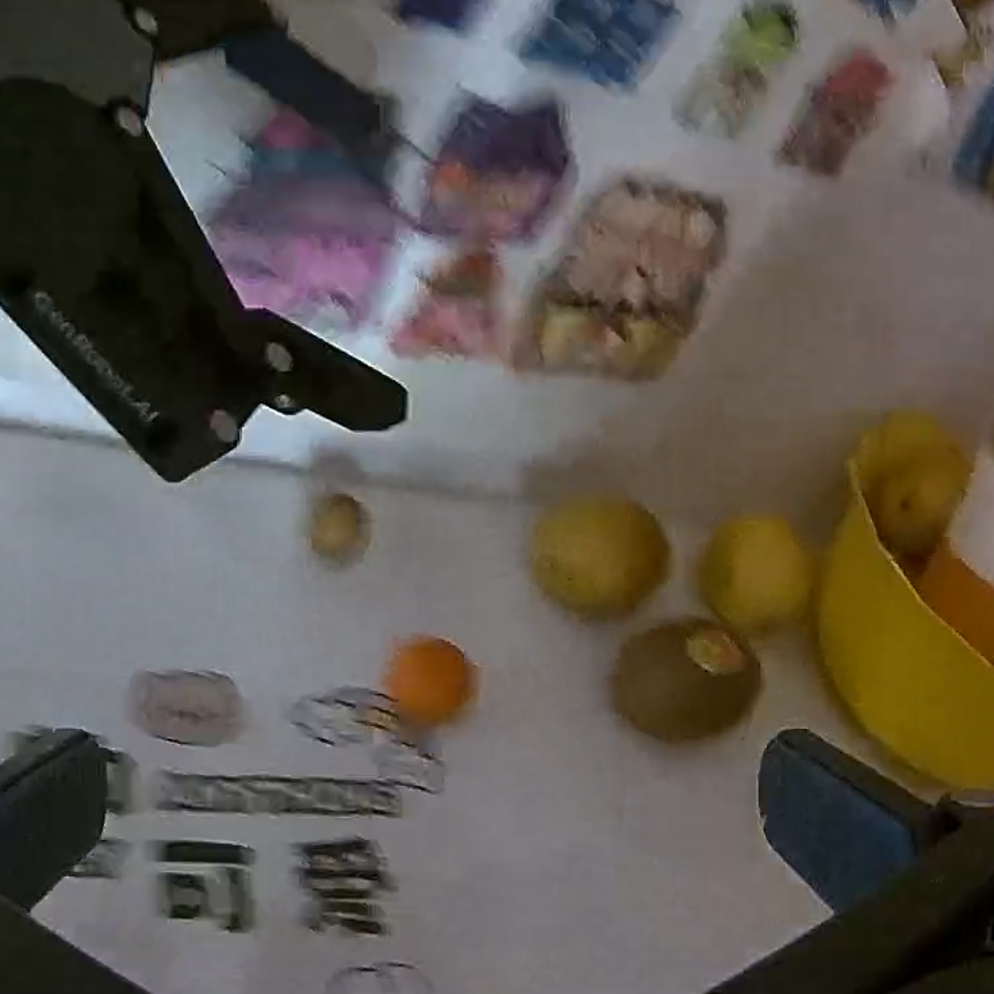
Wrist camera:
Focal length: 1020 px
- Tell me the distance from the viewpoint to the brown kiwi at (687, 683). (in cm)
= 39.8
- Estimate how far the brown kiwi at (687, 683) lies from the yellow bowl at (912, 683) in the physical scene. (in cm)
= 11.3
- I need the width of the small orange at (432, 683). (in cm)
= 3.3
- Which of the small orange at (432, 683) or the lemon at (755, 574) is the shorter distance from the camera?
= small orange
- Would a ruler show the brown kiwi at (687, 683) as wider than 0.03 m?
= yes
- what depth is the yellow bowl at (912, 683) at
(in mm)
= 414
